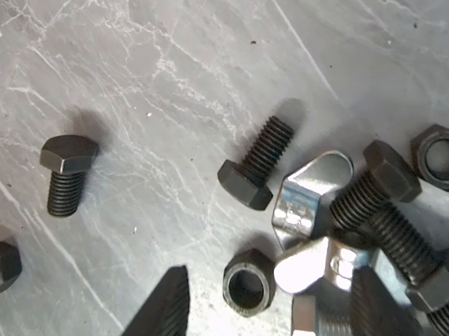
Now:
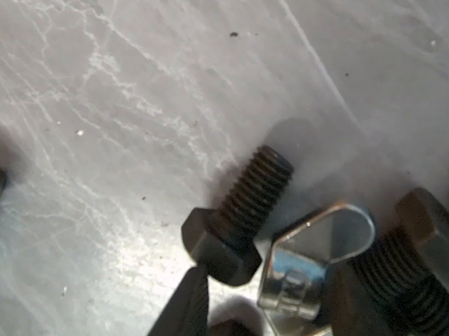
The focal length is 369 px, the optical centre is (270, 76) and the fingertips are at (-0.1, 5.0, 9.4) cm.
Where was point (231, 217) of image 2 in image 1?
[251, 162]
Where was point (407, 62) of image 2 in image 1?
[371, 56]
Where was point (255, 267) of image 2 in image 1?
[269, 200]
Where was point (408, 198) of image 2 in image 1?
[371, 146]
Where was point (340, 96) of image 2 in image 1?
[326, 81]
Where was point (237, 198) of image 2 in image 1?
[256, 151]
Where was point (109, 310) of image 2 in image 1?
[166, 243]
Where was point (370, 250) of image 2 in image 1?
[349, 185]
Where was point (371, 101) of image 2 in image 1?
[348, 84]
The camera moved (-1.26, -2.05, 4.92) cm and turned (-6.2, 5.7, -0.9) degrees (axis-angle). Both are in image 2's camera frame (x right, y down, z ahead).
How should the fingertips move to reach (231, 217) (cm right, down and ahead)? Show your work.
Same point in image 1: (251, 162)
Lens distortion: small
Corrected for the turn = (251, 162) rotated by (6.2, -5.7, 0.9) degrees = (214, 121)
Shift in y = 121 − 217 = -96 px
Pixels from centre = 121 − 76 = 45 px
Depth = (focal length × move down − pixels from centre × move ahead) / shift = (369 × (-2.05) − 45 × 4.92) / (-96) = (-756.45 − 221.4) / (-96) = -977.85 / (-96) = 10.2 cm
Right of the camera ≈ -1.1 cm
Down from the camera ≈ 3.7 cm
From the fingertips = (right, down, depth) − fingertips = (-1.1, 3.7, 10.2) − (-0.1, 5.0, 9.4) = (-1.0, -1.3, 0.8) cm
Would the fingertips close on that exact spot? maybe
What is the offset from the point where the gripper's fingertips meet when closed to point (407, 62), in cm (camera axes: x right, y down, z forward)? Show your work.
Same point in image 1: (371, 56)
Lens distortion: small
Corrected for the turn = (371, 56) rotated by (6.2, -5.7, 0.9) degrees = (334, 18)
Shift in x = 334 − 407 = -73 px
Pixels from centre = 334 − 270 = 64 px
Depth = (focal length × move right − pixels from centre × move ahead) / shift = (369 × (-1.26) − 64 × 4.92) / (-73) = (-464.94 − 314.88) / (-73) = -779.82 / (-73) = 10.7 cm
Right of the camera = (x − centre x) × depth / focal length = (407 − 270) × 10.7 / 369 = 4.0 cm
Down from the camera = (y − centre y) × depth / focal length = (62 − 76) × 10.7 / 369 = -0.4 cm
From the fingertips = (right, down, depth) − fingertips = (4.0, -0.4, 10.7) − (-0.1, 5.0, 9.4) = (4.1, -5.4, 1.3) cm
Would the fingertips close on that exact spot? no
